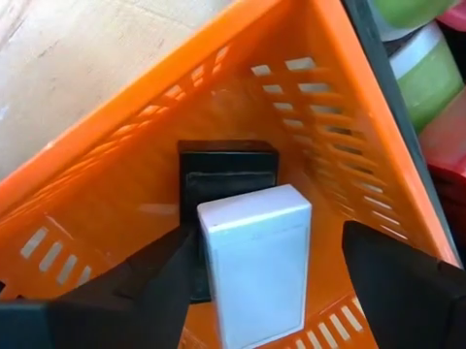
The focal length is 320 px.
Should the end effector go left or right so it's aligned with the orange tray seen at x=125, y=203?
The answer is left.
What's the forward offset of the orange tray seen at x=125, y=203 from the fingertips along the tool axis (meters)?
Looks like 0.014 m.
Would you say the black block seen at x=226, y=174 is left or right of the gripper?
Should be left.
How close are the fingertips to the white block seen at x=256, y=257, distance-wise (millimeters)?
approx 14 mm
